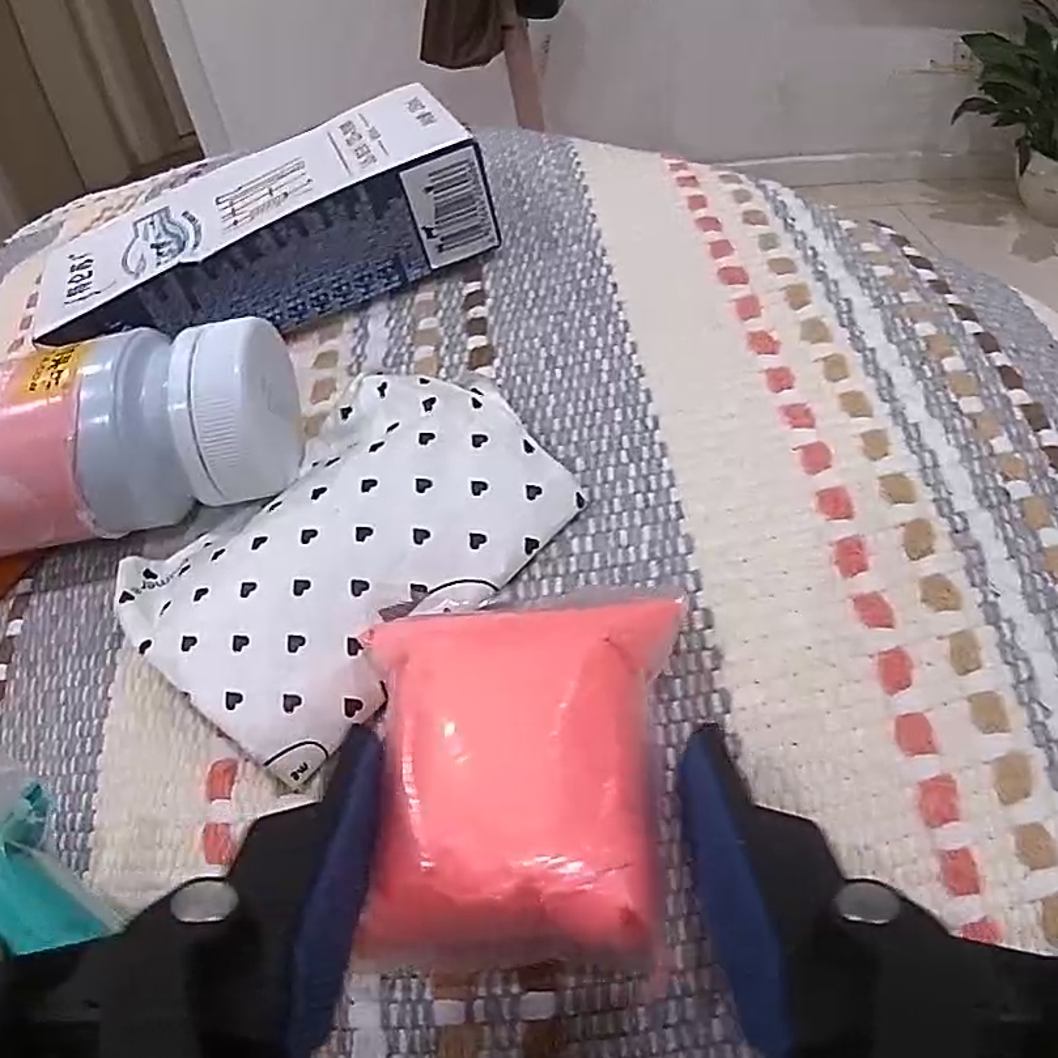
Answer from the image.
To slide the coral clay packet at pixel 519,777 toward the heart-print pouch, which way should I push it, right or left, from the camera's view?
1. left
2. right

1. left

Scrolling through this picture from its upper end, which of the coral clay packet at pixel 519,777 or the heart-print pouch do you come across first?
1. the heart-print pouch
2. the coral clay packet

1. the heart-print pouch

In a y-up frame laid over the photo, is the y component of the offset vector from the heart-print pouch toward the coral clay packet at pixel 519,777 positive or negative?
1. negative
2. positive

1. negative

Of the two sideways gaps around the heart-print pouch, is the gap to the left border the smaller one?
1. yes
2. no

1. yes

